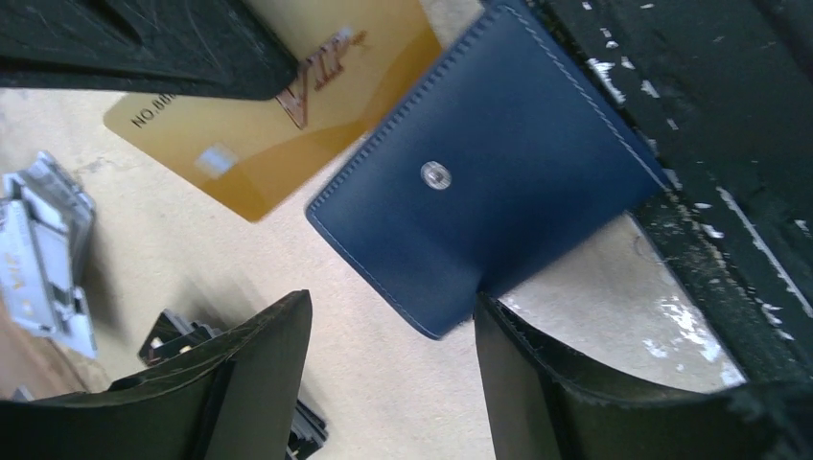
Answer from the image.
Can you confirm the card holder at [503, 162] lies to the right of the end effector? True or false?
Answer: True
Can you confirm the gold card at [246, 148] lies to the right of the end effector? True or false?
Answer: False
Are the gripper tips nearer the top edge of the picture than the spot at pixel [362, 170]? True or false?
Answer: False
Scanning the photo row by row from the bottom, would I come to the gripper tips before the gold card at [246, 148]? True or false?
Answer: True
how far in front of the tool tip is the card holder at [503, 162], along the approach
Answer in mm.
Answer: 22
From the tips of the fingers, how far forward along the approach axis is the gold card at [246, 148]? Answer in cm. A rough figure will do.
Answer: 2
